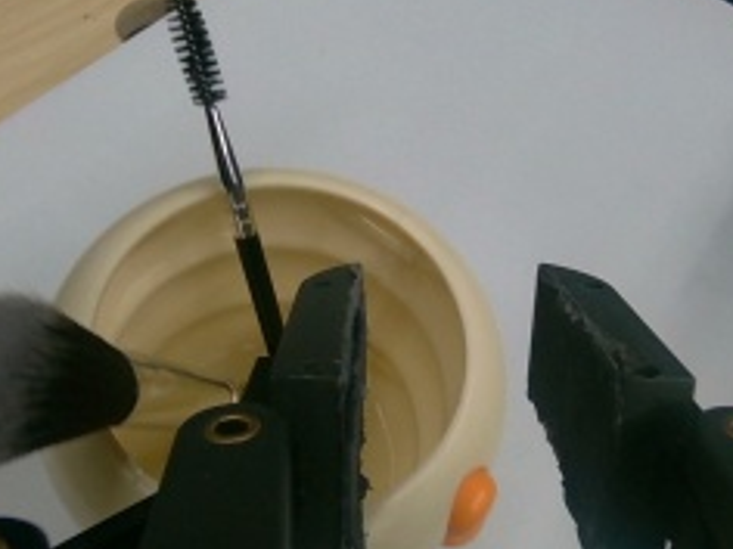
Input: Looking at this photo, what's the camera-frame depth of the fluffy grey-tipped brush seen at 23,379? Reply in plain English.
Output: In this image, the depth of the fluffy grey-tipped brush seen at 23,379 is roughly 4 inches.
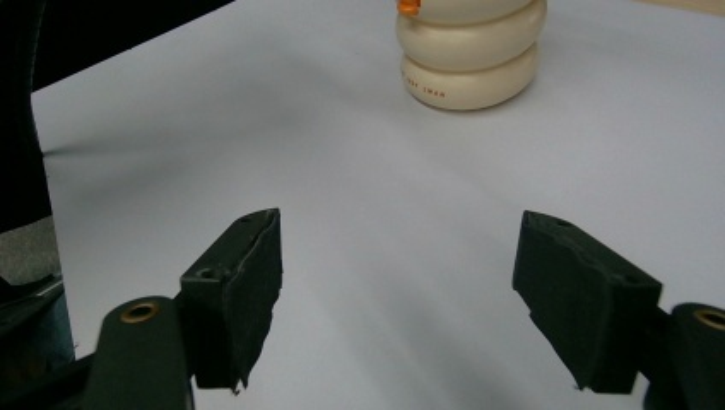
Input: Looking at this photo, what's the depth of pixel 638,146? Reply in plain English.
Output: In this image, the depth of pixel 638,146 is roughly 9 inches.
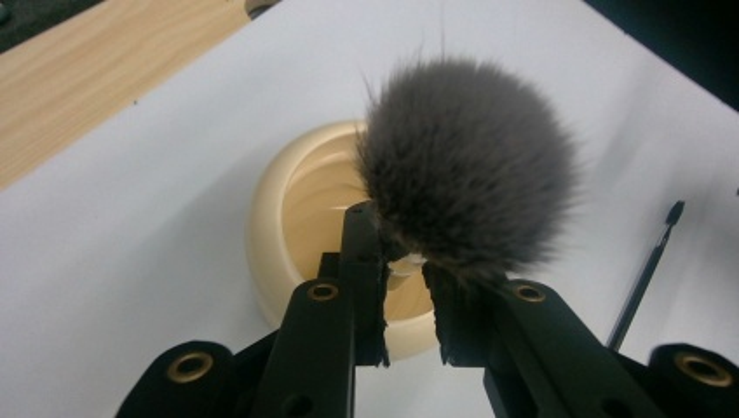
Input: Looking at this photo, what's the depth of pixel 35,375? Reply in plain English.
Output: In this image, the depth of pixel 35,375 is roughly 7 inches.
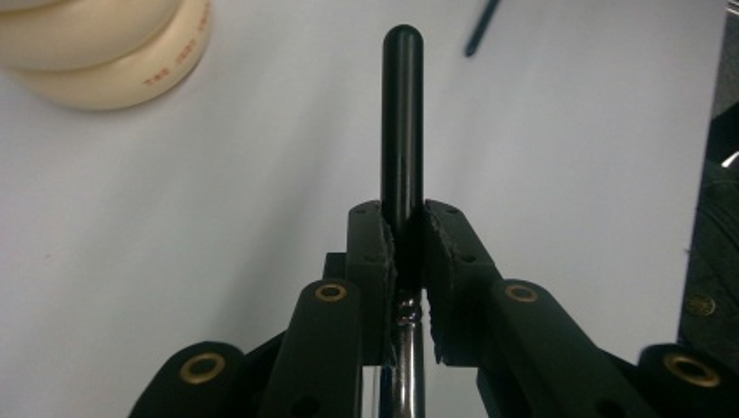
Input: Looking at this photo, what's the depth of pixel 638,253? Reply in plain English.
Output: In this image, the depth of pixel 638,253 is roughly 8 inches.
